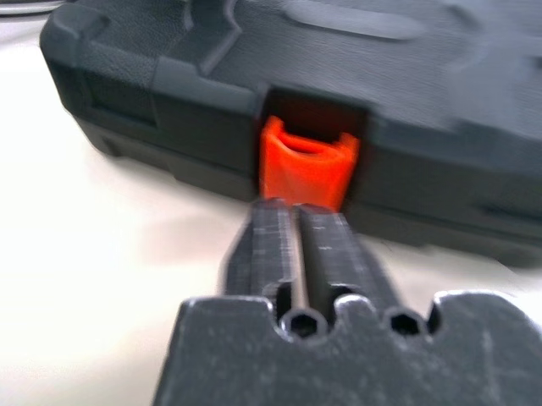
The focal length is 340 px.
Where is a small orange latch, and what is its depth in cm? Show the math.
Pixel: (301, 169)
Edges: (261, 155), (350, 176)
Apparent span = √((350 − 261)² + (176 − 155)²) = 91 px
Physical span ≈ 3.0 cm
Distance from the camera = focal length × physical span ÷ apparent span = 340 × 3.0 ÷ 91 = 11.2 cm
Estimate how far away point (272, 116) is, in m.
0.11
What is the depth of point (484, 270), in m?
0.13
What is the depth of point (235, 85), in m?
0.10
